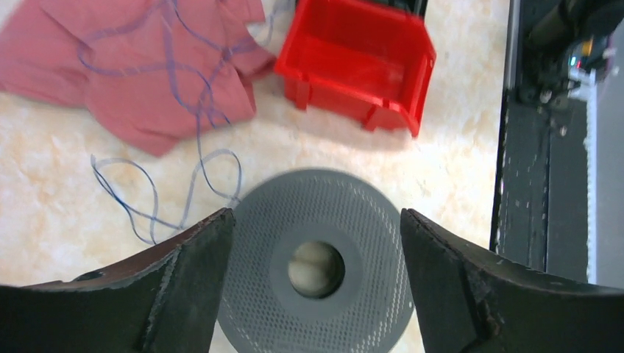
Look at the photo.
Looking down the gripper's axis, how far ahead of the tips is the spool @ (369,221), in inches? 3.5 inches
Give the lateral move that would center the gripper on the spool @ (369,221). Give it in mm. Right by 51 millimeters
